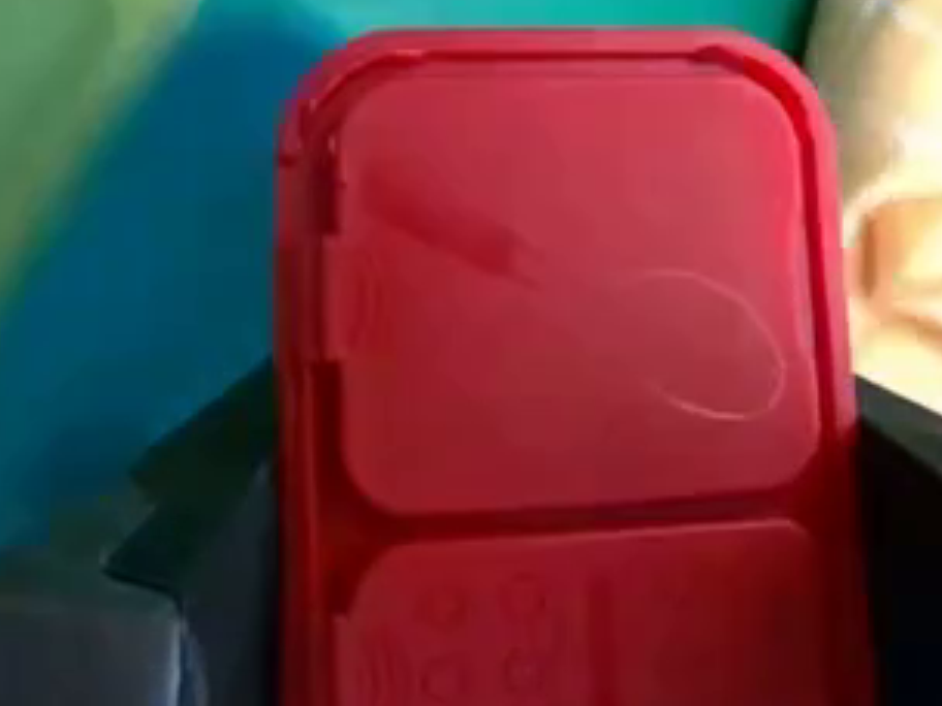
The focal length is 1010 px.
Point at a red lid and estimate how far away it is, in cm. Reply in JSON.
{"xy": [556, 277], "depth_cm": 8.1}
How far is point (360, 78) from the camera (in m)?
0.083
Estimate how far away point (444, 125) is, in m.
0.082
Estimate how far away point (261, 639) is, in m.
0.079
